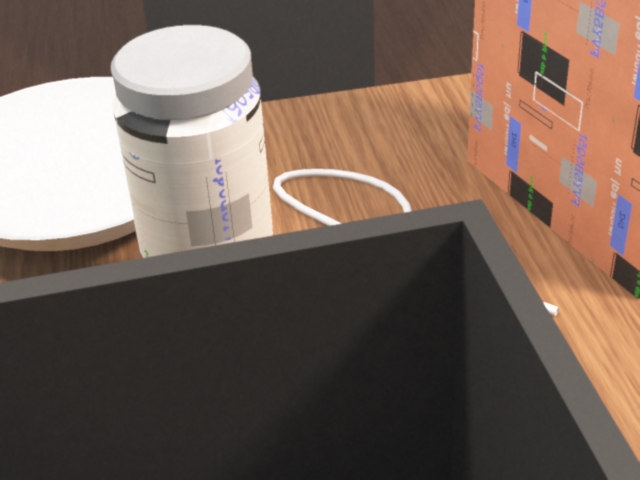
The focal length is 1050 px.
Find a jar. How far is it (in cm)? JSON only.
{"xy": [191, 139], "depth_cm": 43.4}
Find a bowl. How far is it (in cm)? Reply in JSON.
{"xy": [62, 167], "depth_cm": 65.2}
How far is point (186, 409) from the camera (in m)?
0.341
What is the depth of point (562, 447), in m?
0.267
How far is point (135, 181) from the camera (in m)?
0.460
